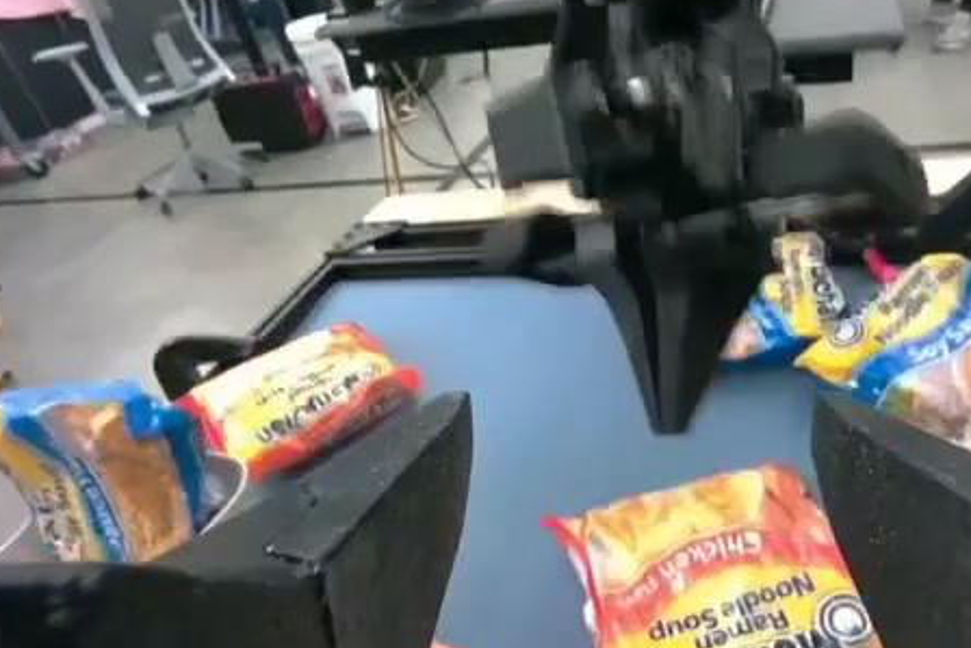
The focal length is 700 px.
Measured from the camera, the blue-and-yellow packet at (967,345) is 36 cm away.
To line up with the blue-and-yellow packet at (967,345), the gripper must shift right.
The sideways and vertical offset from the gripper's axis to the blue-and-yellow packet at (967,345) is 19 cm right and 9 cm down.
